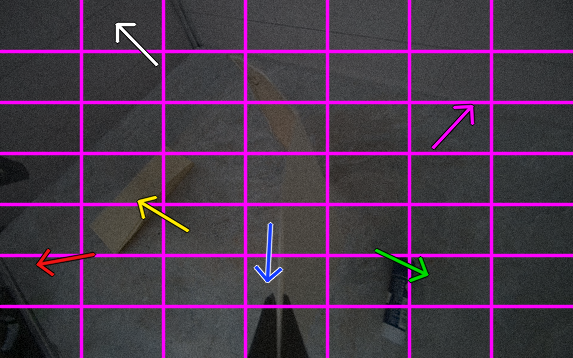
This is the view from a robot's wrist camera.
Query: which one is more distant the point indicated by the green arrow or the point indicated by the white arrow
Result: point indicated by the white arrow
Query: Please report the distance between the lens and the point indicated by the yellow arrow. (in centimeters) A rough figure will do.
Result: 42
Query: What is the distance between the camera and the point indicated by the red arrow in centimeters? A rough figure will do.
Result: 40
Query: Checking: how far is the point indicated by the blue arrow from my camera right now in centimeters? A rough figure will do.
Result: 31
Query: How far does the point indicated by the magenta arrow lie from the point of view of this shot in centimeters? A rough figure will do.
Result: 38
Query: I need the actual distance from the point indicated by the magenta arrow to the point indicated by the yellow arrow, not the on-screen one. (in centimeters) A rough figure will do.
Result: 68
